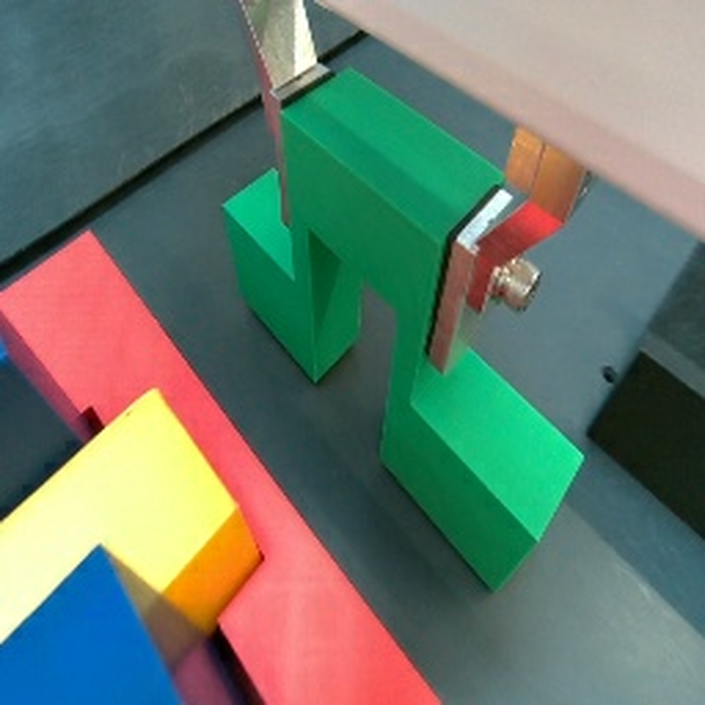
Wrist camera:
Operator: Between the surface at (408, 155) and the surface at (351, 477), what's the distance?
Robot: 4.1 in.
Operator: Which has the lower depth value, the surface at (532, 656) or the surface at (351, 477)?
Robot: The surface at (532, 656).
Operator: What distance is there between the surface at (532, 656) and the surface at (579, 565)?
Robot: 1.4 in.
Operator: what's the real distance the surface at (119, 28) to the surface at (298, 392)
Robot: 8.4 in.
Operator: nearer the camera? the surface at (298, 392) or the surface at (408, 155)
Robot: The surface at (408, 155).
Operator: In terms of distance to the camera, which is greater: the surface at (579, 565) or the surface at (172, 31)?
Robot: The surface at (172, 31).
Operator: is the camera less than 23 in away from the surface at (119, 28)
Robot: Yes.
